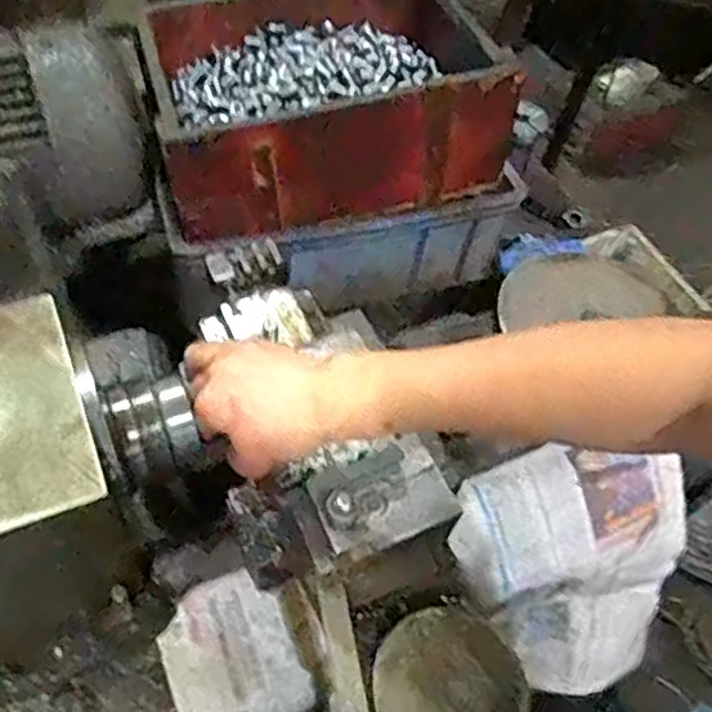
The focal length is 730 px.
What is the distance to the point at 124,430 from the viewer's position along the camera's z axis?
0.47 metres

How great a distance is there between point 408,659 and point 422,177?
0.48 meters

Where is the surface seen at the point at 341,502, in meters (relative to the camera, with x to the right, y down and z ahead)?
(-0.009, 0.091, 0.454)

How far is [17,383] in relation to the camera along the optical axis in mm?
434

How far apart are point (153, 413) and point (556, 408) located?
0.848 feet

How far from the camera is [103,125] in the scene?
0.66 meters

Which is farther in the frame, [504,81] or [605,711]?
[605,711]

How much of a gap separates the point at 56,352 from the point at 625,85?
7.104 feet

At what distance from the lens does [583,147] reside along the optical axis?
2.36 metres

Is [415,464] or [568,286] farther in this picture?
[568,286]

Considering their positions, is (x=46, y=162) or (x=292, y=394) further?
(x=46, y=162)

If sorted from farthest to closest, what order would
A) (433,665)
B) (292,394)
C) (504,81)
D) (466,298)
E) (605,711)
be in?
(605,711) > (466,298) > (504,81) > (433,665) > (292,394)

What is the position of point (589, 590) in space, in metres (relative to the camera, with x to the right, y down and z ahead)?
(0.257, 0.259, 0.831)

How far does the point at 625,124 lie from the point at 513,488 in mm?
1957

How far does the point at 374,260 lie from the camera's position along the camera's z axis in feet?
2.73

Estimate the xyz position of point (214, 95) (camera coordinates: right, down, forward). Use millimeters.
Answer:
(-155, -285, 777)

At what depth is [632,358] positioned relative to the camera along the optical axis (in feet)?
1.22

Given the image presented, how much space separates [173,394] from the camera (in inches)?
19.57

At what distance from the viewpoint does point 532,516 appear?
0.72 m

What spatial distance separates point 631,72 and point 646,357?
211.6 cm

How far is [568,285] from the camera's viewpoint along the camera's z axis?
732mm

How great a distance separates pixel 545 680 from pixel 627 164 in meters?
1.97

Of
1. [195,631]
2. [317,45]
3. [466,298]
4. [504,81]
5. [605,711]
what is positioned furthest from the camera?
[605,711]
